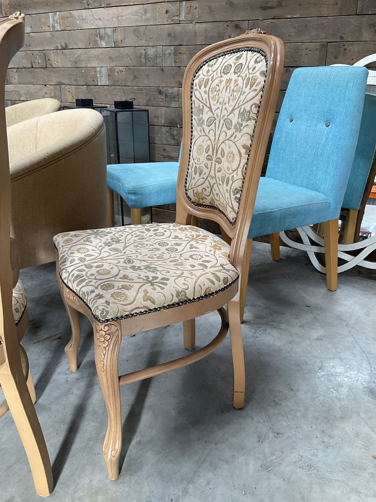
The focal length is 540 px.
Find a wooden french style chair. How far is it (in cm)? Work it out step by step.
Pixel: (180, 248)
Endpoints: (108, 474), (264, 34)
Apparent size = √((264 − 108)² + (474 − 34)²) = 467 px
Physical size ≈ 115.9 cm
Depth = focal length × physical size / apparent size = 540 × 115.9 / 467 = 134.0 cm
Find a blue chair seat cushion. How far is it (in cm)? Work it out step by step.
Pixel: (286, 207)
Endpoints: (253, 212), (329, 203)
Apparent size = √((329 − 253)² + (212 − 203)²) = 77 px
Physical size ≈ 26.7 cm
Depth = focal length × physical size / apparent size = 540 × 26.7 / 77 = 187.2 cm
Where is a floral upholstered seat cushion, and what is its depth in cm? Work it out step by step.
Pixel: (142, 267)
Endpoints: (59, 270), (234, 267)
Apparent size = √((234 − 59)² + (270 − 267)²) = 175 px
Physical size ≈ 42.2 cm
Depth = focal length × physical size / apparent size = 540 × 42.2 / 175 = 130.2 cm
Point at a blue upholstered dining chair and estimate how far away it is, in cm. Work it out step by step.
Pixel: (311, 158)
Endpoints: (242, 305), (337, 66)
Apparent size = √((337 − 242)² + (305 − 66)²) = 257 px
Physical size ≈ 93.4 cm
Depth = focal length × physical size / apparent size = 540 × 93.4 / 257 = 196.2 cm
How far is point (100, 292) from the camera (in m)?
1.201
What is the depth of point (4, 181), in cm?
103.5
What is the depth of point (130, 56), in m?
2.695
